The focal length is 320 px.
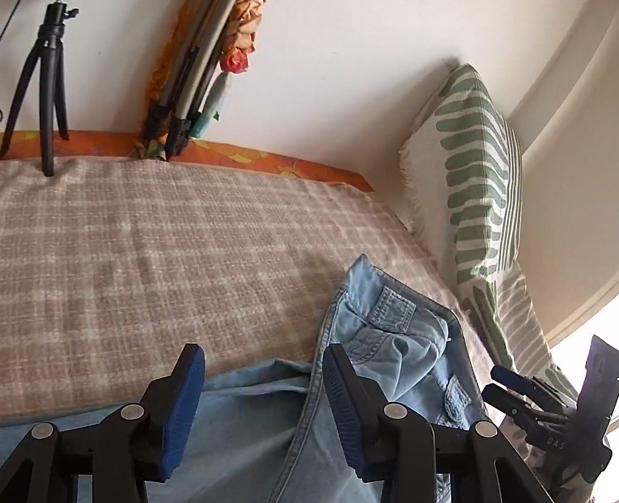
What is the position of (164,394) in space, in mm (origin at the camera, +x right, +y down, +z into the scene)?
(-42, 42, 79)

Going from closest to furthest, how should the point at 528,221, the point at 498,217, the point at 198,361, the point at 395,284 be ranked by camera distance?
the point at 198,361 → the point at 395,284 → the point at 498,217 → the point at 528,221

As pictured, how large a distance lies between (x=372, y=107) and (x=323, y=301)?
0.461 meters

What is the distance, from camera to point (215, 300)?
30.0 centimetres

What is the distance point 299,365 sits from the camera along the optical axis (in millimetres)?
280

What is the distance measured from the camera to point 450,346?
16.33 inches

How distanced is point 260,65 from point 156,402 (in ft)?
1.639

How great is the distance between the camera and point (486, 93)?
61.7cm

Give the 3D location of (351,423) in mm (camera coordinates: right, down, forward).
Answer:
(14, 49, 81)

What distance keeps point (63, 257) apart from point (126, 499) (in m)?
0.273

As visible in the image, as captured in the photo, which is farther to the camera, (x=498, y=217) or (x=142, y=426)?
(x=498, y=217)

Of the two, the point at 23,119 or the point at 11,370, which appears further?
the point at 23,119

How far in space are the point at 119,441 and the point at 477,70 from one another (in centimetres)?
93.5

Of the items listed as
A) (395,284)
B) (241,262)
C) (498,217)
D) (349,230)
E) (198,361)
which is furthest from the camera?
(498,217)

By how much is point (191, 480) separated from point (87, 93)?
47.8 cm

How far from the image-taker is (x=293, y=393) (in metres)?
0.264

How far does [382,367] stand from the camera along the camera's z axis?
323 mm

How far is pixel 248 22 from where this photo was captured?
31.4cm

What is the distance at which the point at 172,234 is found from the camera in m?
0.325

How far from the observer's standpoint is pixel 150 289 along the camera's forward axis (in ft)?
0.873

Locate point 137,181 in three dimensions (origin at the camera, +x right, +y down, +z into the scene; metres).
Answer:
(-0.212, -0.091, 0.347)

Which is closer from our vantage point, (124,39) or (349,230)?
(124,39)

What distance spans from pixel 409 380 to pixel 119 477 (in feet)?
1.117
